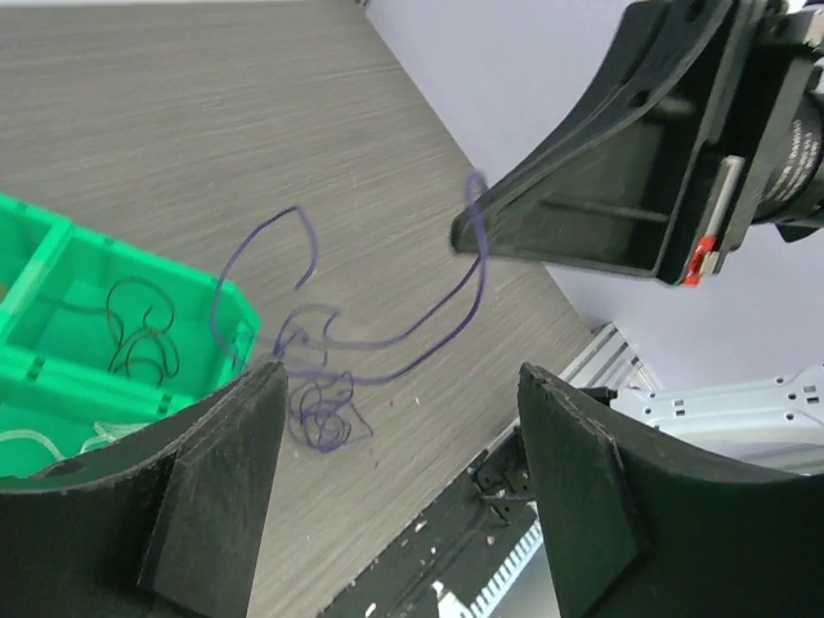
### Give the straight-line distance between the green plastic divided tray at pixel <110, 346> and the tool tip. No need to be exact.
0.40 meters.

